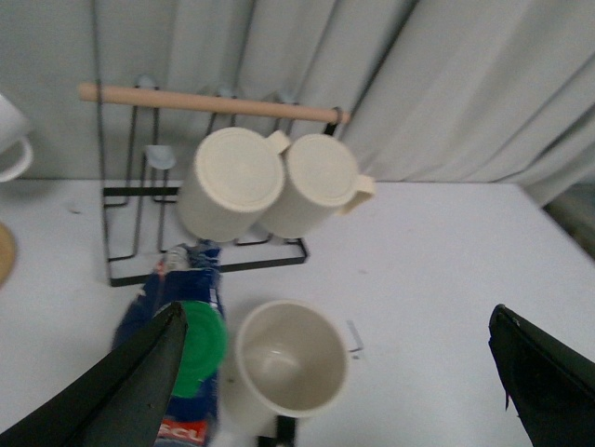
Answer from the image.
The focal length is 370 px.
**Question:** I'm wondering how far the point at (66, 26) is from the point at (398, 265). (Unit: millimeters) A rough figure will do.
**Answer:** 460 mm

**Question:** Where in the image do you see any cup, and how far from the camera (in millimeters)?
**Answer:** (290, 358), 366 mm

